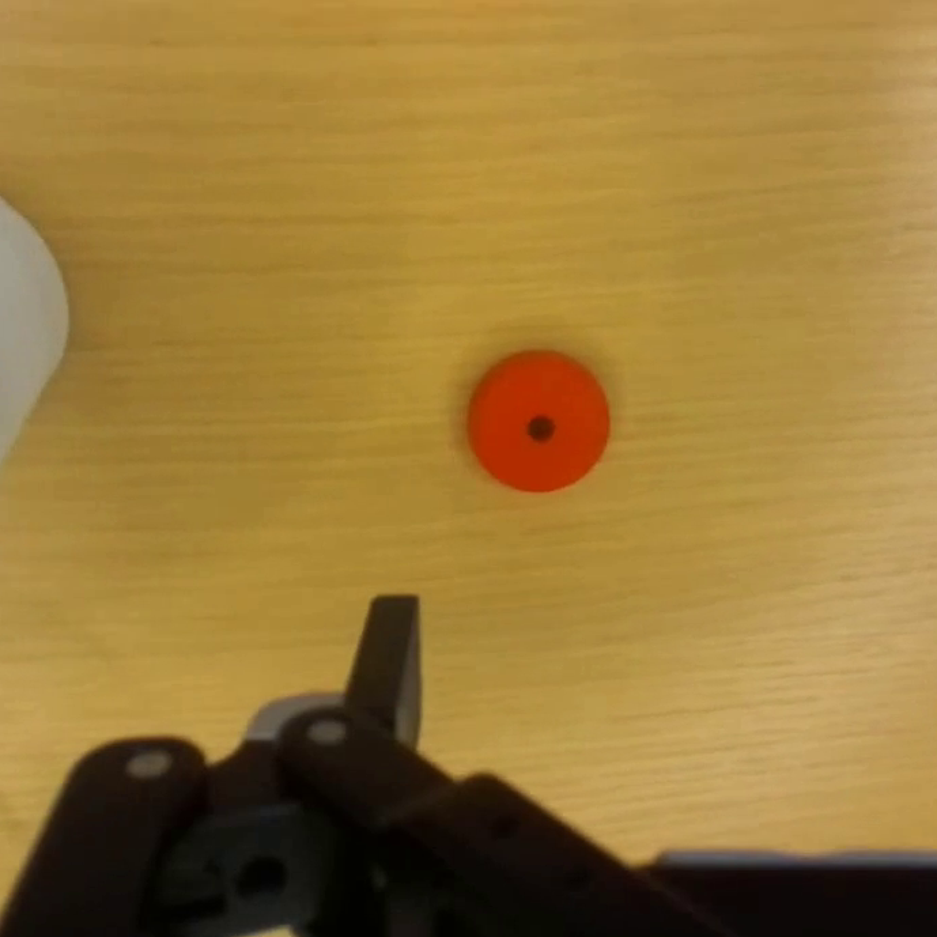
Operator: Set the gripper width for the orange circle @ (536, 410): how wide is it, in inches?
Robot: About 1.4 in.
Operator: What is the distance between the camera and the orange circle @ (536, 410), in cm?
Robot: The depth is 25.5 cm.
